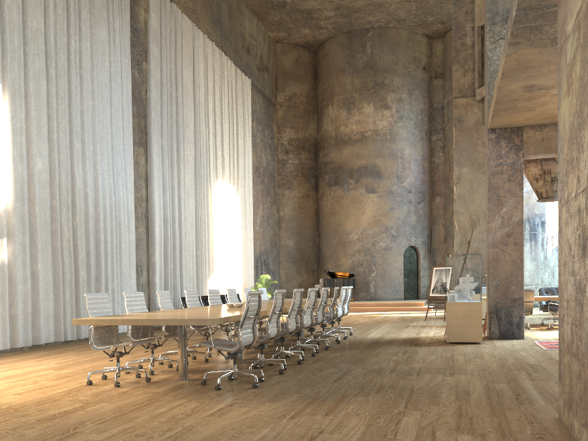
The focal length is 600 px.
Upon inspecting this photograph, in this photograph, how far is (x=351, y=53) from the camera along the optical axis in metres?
26.2

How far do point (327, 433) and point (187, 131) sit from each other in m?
14.1

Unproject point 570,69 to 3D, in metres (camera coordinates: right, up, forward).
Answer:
(1.89, 1.02, 4.30)

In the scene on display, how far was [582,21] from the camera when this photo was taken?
3923mm

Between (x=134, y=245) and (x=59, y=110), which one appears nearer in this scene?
(x=59, y=110)

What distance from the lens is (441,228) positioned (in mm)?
26340

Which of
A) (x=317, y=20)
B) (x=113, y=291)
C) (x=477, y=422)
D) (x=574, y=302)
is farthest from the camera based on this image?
(x=317, y=20)

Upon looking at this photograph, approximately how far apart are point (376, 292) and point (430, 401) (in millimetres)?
19783

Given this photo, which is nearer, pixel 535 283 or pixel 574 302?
pixel 574 302

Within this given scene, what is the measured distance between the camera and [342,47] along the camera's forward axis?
26453mm

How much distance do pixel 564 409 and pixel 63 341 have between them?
31.8 feet

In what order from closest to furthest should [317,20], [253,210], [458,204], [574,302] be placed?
[574,302], [458,204], [253,210], [317,20]

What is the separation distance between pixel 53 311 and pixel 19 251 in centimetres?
140

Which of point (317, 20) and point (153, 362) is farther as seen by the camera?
point (317, 20)

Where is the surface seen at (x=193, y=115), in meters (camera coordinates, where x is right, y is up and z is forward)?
(-2.89, 2.97, 17.80)

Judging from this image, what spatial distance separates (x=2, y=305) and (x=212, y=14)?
13291mm

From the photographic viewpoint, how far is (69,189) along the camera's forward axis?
38.7 ft

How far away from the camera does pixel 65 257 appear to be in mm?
11500

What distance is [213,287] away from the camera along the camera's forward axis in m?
18.4

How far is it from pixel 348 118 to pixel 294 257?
6.27m

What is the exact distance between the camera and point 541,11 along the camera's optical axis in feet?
21.6

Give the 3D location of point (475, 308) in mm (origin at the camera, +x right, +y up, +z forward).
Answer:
(3095, -1500, 10152)

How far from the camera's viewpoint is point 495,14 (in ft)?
37.7
